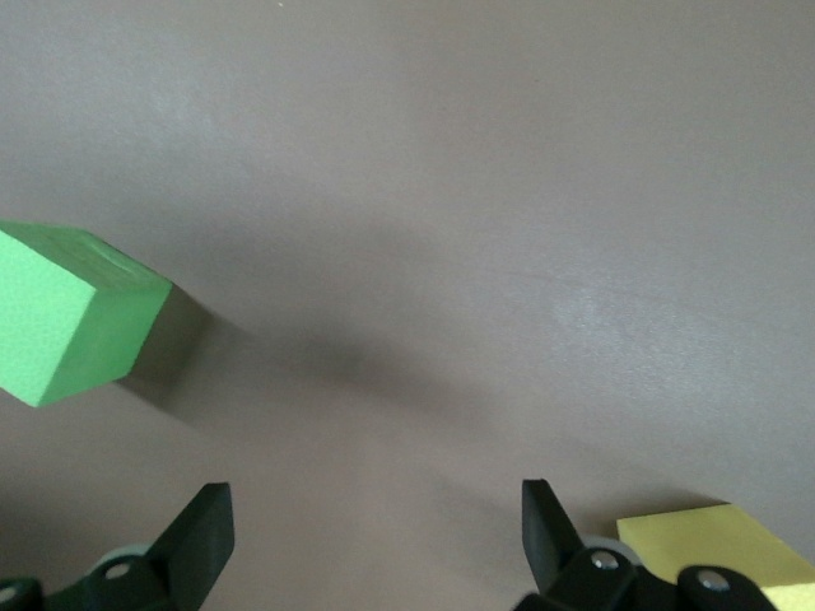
**Question:** Horizontal and vertical move so the jaws point at the yellow block at pixel (720, 535)? Reply in plain English.
**Answer:** Slide 15.7 cm right and 5.5 cm down.

**Question:** Does the green block at pixel (80, 306) lie on the left-hand or right-hand side of the gripper? Reply in plain English.
**Answer:** That's left.

**Question:** how much further forward from the jaw tips to the green block at pixel (80, 306)
Reply in plain English.
**Answer:** About 5.2 cm.

**Question:** How far is the yellow block at pixel (720, 535) in front of your fingers, counting only the gripper's forward direction? Reply in plain English.
**Answer:** Roughly 5.8 cm ahead of the tips.

